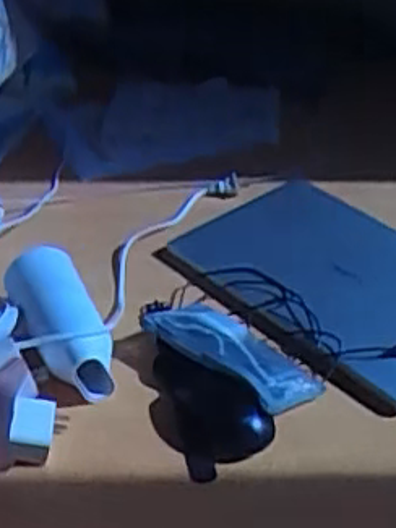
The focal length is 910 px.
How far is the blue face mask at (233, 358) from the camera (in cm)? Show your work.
Opposite edges: (166, 308), (307, 402)
True size ≈ 17.8 cm
Size in pixels = sqrt((307 - 166)^2 + (402 - 308)^2) = 169 px
Depth = focal length * true size / size in pixels = 910 * 17.8 / 169 = 95.8 cm
